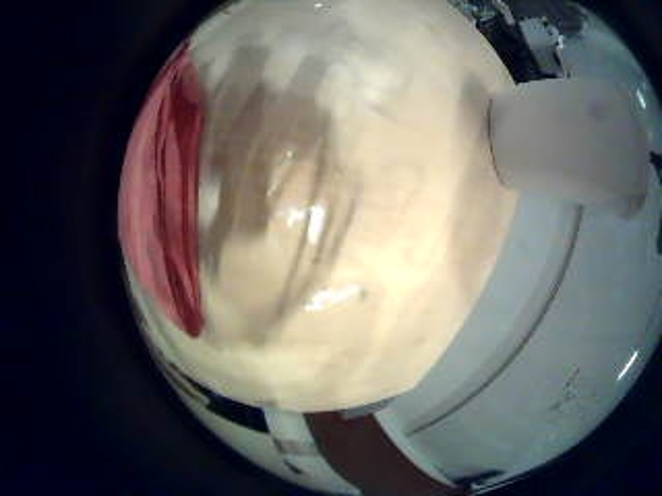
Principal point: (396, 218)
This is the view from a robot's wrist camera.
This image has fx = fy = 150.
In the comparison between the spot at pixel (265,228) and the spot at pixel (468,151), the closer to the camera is the spot at pixel (265,228).
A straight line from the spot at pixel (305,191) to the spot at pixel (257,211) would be 3.4 cm long.
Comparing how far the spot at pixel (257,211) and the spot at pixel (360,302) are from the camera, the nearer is the spot at pixel (257,211).
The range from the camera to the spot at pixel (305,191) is 8.9 cm.
